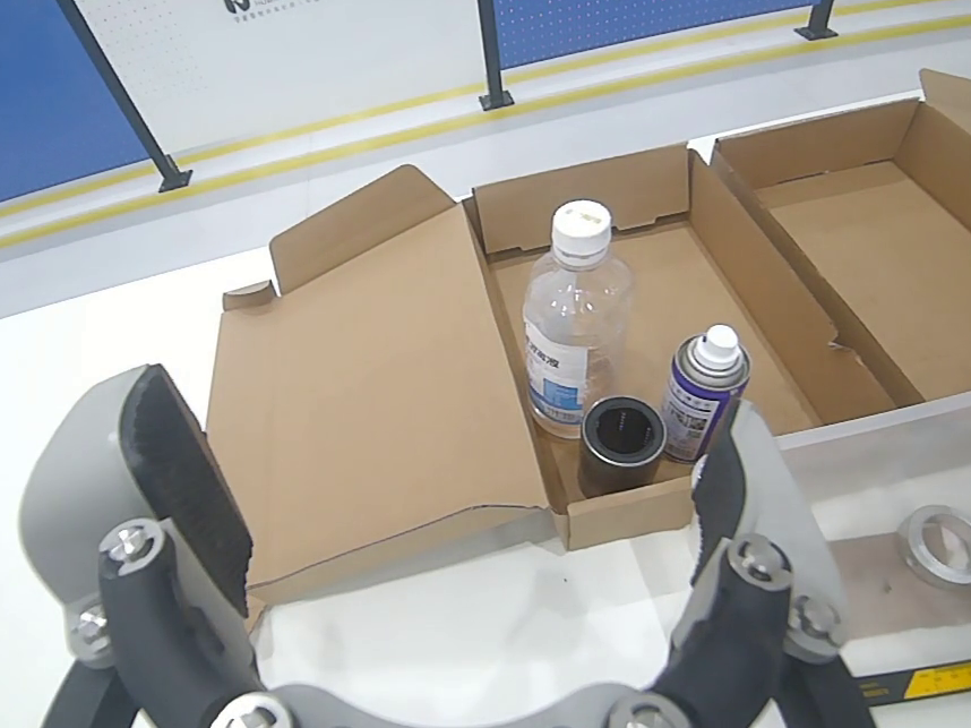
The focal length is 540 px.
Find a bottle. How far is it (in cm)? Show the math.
Position in the image: (579, 289)
Edges: (523, 311), (626, 326)
Span in the image = sqrt((626 - 523)^2 + (326 - 311)^2) = 104 px
Real span: about 6.1 cm
Distance from the camera = focal length * real span / span in the image = 540 * 6.1 / 104 = 31.7 cm
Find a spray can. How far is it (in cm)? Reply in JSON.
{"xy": [711, 364], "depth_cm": 30.4}
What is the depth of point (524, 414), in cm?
35.6
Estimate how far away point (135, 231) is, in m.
2.236
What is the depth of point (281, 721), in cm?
6.1
